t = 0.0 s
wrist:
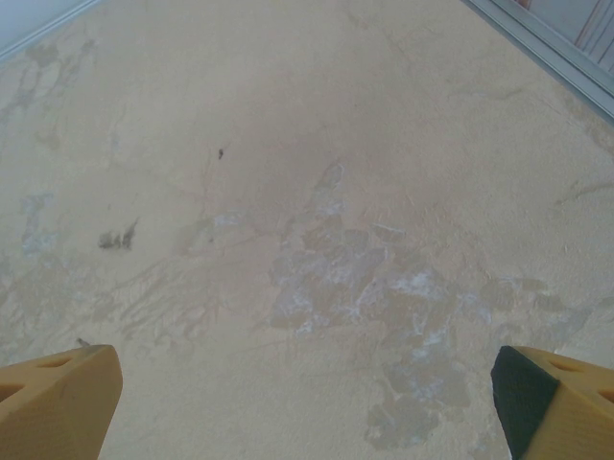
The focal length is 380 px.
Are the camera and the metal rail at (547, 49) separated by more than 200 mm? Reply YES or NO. YES
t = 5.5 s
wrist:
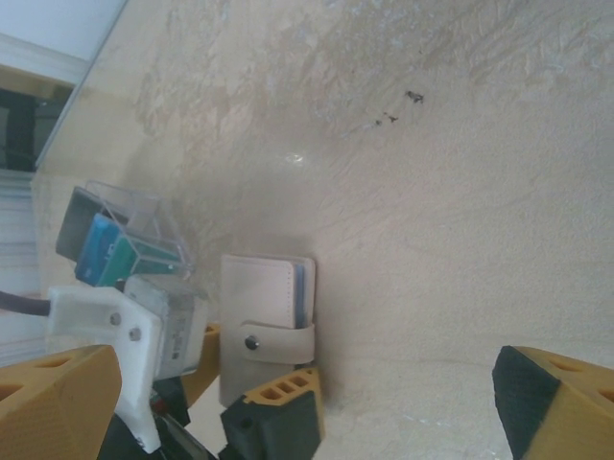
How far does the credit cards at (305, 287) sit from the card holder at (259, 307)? 34 mm
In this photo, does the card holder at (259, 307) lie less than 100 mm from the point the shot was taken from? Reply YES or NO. NO
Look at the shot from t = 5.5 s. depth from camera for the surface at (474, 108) 184 mm
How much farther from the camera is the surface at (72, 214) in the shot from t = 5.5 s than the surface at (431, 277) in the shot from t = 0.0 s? 144 mm
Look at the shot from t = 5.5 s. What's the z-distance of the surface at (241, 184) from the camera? 303 mm
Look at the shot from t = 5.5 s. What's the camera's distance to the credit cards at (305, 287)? 238 mm
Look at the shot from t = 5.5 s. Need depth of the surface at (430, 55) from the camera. 200 mm
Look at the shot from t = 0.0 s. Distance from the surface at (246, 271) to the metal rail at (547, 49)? 267 mm
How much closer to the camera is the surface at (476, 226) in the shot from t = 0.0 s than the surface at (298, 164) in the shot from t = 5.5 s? 37 mm
